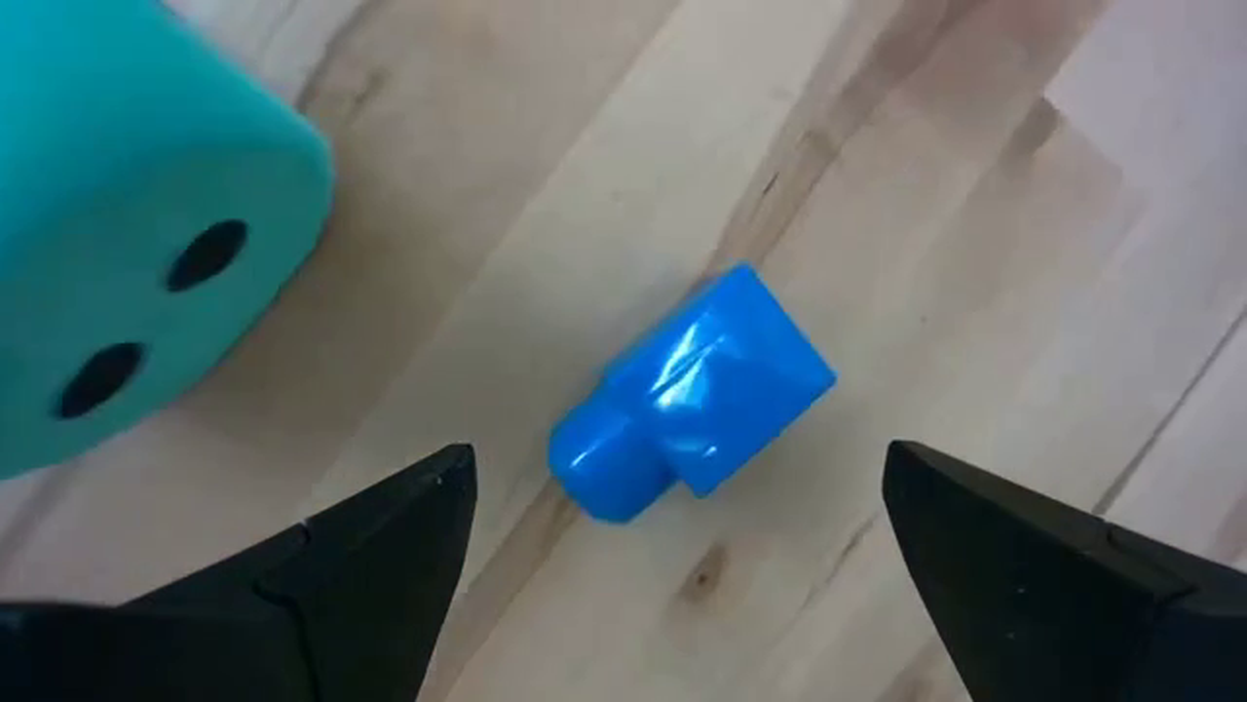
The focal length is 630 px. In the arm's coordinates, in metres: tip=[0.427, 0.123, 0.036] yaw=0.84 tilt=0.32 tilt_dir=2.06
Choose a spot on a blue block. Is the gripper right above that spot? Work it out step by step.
Blue block: pixel (694, 422)
Where the gripper would land: (670, 448)
Offset right in the picture ≈ 0.005 m
Offset up in the picture ≈ 0.005 m
Picture right, in the arm's axes = (cos(yaw), sin(yaw)) = (cos(0.84), sin(0.84)) = (0.667, 0.745)
Picture up, in the arm's axes = (-sin(yaw), cos(yaw)) = (-0.745, 0.667)
Move = offset right × picture right + offset up × picture up = 0.005 × (0.667, 0.745) + 0.005 × (-0.745, 0.667) = (0.000, 0.007) m
Goal = tip + move = (0.427, 0.123) + (0.000, 0.007) = (0.427, 0.130) m
Length of the move = √(0.000² + 0.007²) = 0.007 m
Lined up (within 0.02 m)? 0.007 < 0.02, so yes
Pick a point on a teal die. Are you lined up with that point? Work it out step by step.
Teal die: pixel (117, 215)
Where the gripper would land: (670, 448)
Offset right in the picture ≈ -0.081 m
Offset up in the picture ≈ 0.039 m
Picture right, in the arm's axes = (cos(yaw), sin(yaw)) = (cos(0.84), sin(0.84)) = (0.667, 0.745)
Picture up, in the arm's axes = (-sin(yaw), cos(yaw)) = (-0.745, 0.667)
Move = offset right × picture right + offset up × picture up = -0.081 × (0.667, 0.745) + 0.039 × (-0.745, 0.667) = (-0.083, -0.034) m
Goal = tip + move = (0.427, 0.123) + (-0.083, -0.034) = (0.344, 0.089) m
Length of the move = √((-0.083)² + (-0.034)²) = 0.090 m
Lined up (within 0.02 m)? 0.090 ≥ 0.02, so no
